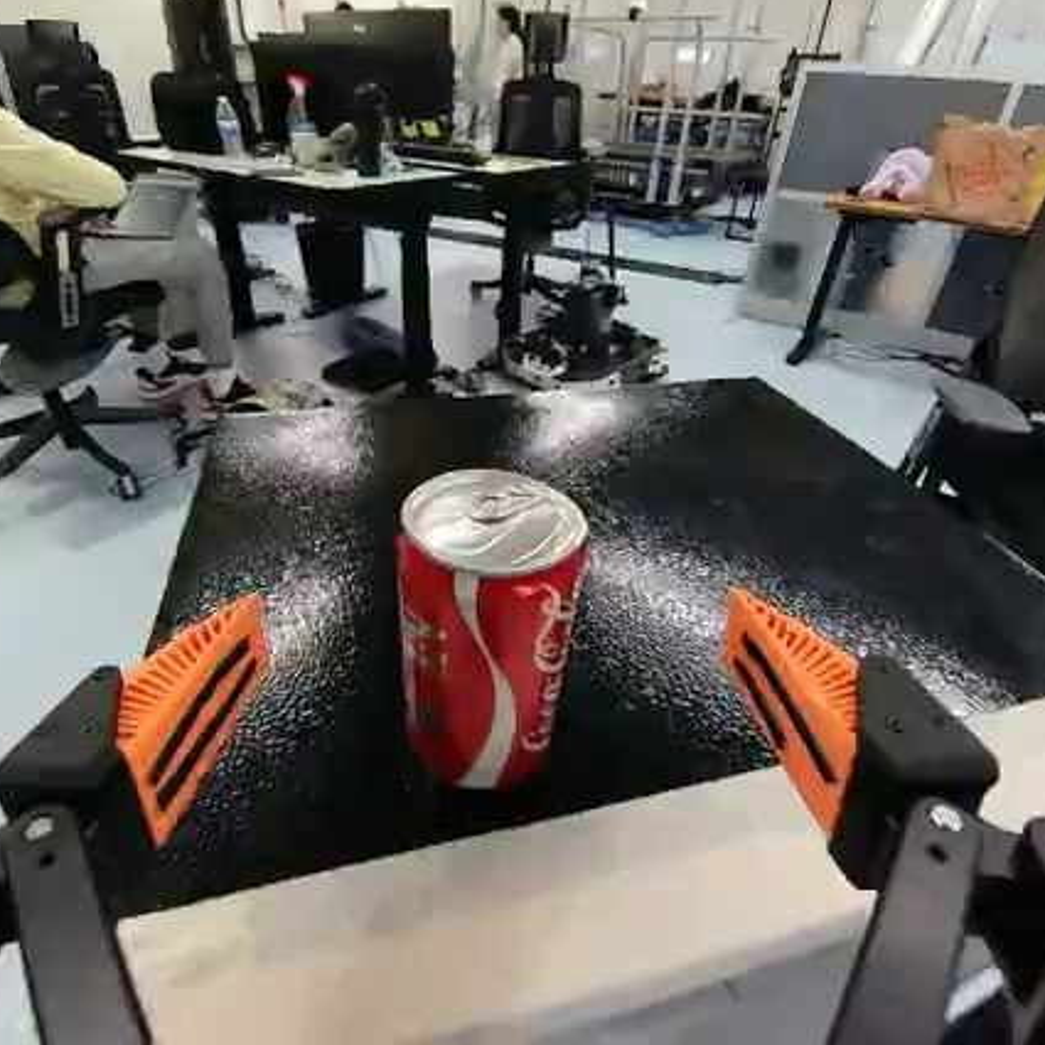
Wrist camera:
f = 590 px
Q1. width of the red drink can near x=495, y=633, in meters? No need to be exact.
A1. 0.05 m.

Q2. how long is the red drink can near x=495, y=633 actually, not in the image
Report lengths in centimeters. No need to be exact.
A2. 11 cm.

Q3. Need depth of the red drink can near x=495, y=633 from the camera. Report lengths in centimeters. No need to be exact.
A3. 17 cm.

